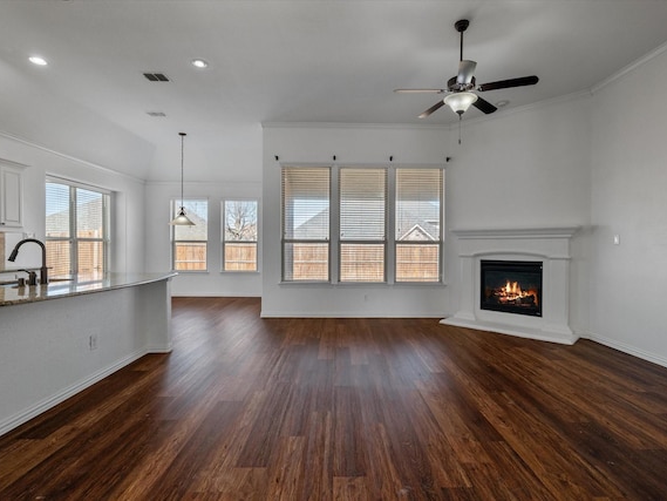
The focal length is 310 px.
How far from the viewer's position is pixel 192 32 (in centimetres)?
311

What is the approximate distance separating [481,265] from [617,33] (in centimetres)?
312

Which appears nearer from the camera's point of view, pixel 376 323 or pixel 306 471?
pixel 306 471

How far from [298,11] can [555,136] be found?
3.85 m

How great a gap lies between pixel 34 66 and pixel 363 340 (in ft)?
17.0

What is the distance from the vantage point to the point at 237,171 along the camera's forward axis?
7.59 metres

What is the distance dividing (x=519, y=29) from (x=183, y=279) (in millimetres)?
7956

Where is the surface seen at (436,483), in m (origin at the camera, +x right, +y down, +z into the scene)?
(0.55, 1.24, 1.65)

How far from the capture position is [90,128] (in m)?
5.40

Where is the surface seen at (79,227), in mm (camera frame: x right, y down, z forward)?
(-4937, -457, 6319)

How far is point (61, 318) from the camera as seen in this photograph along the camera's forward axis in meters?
2.65

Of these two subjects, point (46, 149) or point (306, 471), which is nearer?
point (306, 471)

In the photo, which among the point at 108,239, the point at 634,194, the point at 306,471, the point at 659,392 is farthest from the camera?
the point at 108,239

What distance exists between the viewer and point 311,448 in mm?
1960

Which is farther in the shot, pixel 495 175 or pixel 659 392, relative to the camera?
pixel 495 175

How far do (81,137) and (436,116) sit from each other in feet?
19.4

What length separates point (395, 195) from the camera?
5.42m

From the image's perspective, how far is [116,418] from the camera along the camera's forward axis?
2.36m

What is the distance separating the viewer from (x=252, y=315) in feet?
18.9

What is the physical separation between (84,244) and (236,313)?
349cm

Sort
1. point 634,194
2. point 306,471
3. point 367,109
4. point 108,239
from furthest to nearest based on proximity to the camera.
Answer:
point 108,239
point 367,109
point 634,194
point 306,471

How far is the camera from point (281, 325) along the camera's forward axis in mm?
4932

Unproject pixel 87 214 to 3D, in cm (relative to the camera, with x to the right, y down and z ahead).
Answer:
(-491, -73, 649)
